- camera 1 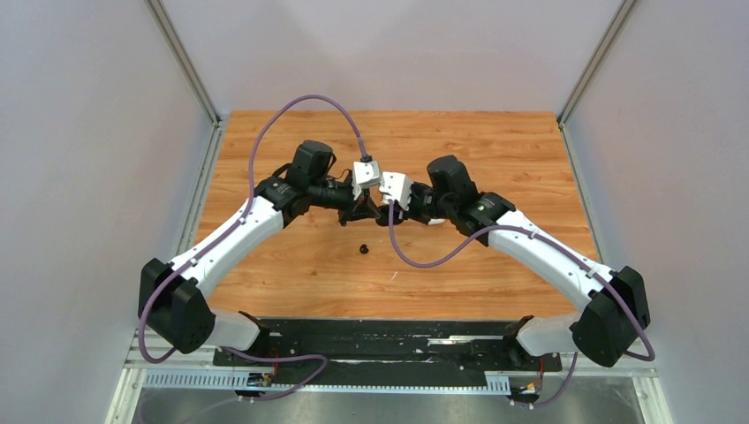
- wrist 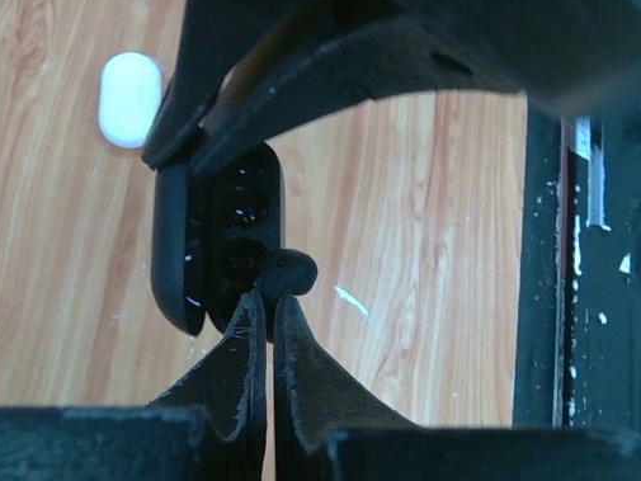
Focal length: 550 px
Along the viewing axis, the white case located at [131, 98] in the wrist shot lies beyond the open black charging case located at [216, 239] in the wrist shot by 0.186 m.
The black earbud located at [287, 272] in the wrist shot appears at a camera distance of 0.155 m.
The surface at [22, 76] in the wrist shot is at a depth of 0.370 m.
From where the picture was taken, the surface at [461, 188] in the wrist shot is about 0.396 m away.
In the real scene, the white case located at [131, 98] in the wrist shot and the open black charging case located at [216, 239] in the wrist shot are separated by 0.228 m, point to point.
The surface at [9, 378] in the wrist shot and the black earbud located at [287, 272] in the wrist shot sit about 0.261 m from each other.
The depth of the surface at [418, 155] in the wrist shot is 0.397 m.
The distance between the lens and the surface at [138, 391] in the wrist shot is 0.333 m.
